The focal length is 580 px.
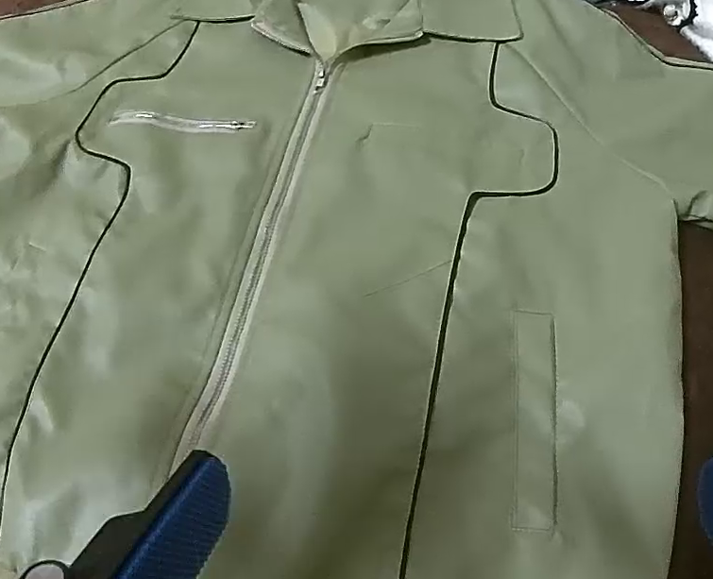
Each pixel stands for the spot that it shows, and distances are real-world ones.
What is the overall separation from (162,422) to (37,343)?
112 mm

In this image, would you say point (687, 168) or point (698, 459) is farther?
point (687, 168)

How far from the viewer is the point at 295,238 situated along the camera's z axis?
371 millimetres

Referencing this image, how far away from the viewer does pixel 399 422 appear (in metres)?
0.304

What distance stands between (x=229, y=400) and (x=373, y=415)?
8.0cm

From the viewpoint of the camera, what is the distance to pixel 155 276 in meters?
0.363

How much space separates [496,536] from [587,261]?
0.597ft

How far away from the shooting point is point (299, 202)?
38.6 centimetres

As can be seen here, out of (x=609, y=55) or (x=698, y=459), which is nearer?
(x=698, y=459)

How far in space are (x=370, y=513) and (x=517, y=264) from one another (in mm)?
175

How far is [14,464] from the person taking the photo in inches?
11.45

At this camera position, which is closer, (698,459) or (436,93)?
(698,459)

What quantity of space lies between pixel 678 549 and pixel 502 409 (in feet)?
0.428

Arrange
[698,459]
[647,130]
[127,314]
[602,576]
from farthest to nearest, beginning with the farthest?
[647,130]
[127,314]
[698,459]
[602,576]

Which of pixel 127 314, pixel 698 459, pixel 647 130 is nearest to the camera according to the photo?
pixel 698 459

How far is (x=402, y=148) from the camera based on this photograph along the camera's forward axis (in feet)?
1.332

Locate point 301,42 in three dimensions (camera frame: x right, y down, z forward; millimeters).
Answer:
(-53, -210, 467)

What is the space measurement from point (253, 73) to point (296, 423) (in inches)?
11.67

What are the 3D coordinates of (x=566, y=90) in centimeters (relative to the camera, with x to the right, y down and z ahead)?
(16.7, -16.5, 43.3)

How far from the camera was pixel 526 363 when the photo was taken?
0.319m

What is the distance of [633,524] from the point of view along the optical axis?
0.261 metres

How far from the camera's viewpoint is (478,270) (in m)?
0.349

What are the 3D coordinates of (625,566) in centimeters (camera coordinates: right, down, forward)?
(13.2, 14.4, 25.0)
